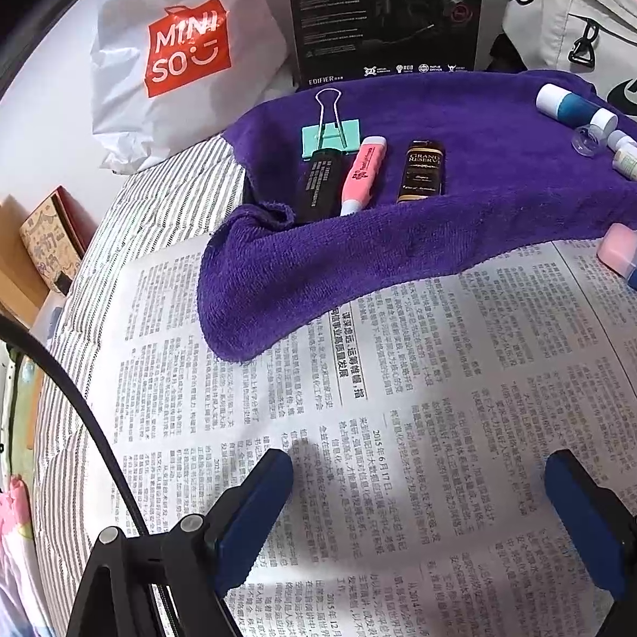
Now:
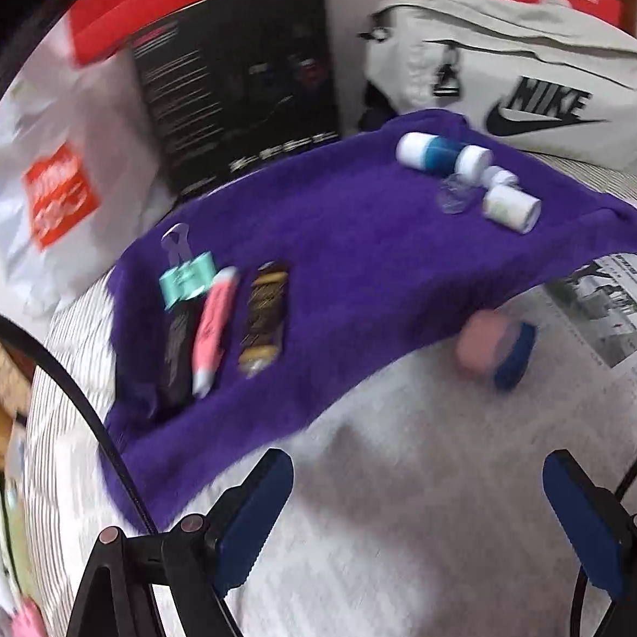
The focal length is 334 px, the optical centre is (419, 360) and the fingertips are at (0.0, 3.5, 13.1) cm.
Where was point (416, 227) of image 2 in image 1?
[555, 155]
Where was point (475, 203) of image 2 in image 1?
[602, 154]
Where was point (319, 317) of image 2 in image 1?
[477, 189]
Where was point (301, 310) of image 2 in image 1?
[457, 181]
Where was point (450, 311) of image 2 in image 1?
[592, 219]
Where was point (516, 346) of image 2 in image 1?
out of view
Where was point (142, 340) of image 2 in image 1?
[271, 176]
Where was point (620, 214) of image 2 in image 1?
out of view
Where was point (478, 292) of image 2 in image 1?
[613, 213]
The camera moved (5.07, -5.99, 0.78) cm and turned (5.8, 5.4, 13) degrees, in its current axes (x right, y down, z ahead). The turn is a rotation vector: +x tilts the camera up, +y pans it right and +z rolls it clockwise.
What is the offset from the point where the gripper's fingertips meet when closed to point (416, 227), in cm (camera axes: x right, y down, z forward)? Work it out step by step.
Match in image 1: (555, 155)
Lens distortion: too large to triangulate
Estimated depth ≈ 22.2 cm
Right of the camera ≈ -0.2 cm
Down from the camera ≈ -9.4 cm
From the fingertips = (right, down, depth) − fingertips = (-0.2, -9.4, 22.2) − (0.0, 3.5, 13.1) = (-0.2, -12.9, 9.1) cm
Between the fingers? no
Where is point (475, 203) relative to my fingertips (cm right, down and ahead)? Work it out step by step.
Match in image 1: (602, 154)
Lens distortion: too large to triangulate
Estimated depth ≈ 23.8 cm
Right of the camera ≈ 4.4 cm
Down from the camera ≈ -12.3 cm
From the fingertips = (right, down, depth) − fingertips = (4.4, -12.3, 23.8) − (0.0, 3.5, 13.1) = (4.4, -15.8, 10.7) cm
Between the fingers? no
